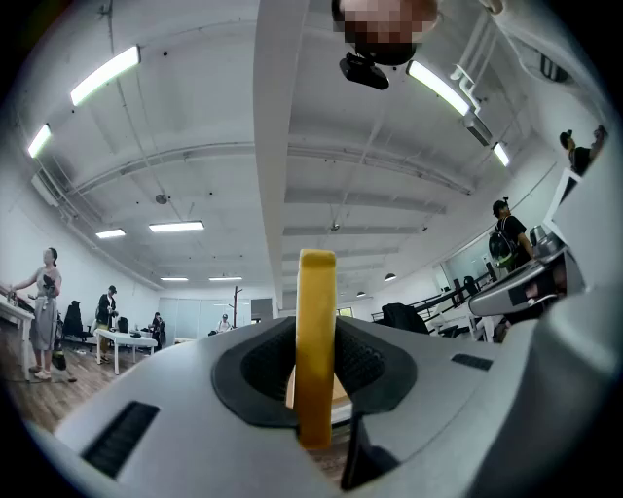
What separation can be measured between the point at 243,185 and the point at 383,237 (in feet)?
17.029

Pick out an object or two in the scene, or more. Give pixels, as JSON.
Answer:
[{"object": "bread", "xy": [315, 340]}]

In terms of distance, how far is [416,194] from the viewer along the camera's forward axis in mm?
3525

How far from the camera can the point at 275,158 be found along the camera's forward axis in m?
0.936

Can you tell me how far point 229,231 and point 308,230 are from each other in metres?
2.318

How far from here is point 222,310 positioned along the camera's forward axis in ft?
16.407

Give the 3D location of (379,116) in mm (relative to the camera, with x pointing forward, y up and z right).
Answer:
(1654, 1971, 1034)

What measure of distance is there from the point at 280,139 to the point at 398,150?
97.18 inches

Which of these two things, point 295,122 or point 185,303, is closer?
point 295,122

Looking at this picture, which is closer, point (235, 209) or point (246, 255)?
point (235, 209)

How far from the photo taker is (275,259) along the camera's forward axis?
2.339 m

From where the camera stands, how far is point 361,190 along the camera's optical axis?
10.680 ft

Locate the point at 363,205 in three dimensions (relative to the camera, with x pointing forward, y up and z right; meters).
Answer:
(3.504, 1.038, 1.337)

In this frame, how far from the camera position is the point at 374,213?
13.788ft

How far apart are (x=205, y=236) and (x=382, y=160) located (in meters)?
4.817

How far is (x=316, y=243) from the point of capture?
5173 mm

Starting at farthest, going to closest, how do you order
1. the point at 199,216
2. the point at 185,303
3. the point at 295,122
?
the point at 185,303 > the point at 199,216 > the point at 295,122

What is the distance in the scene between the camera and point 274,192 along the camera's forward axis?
1195 mm
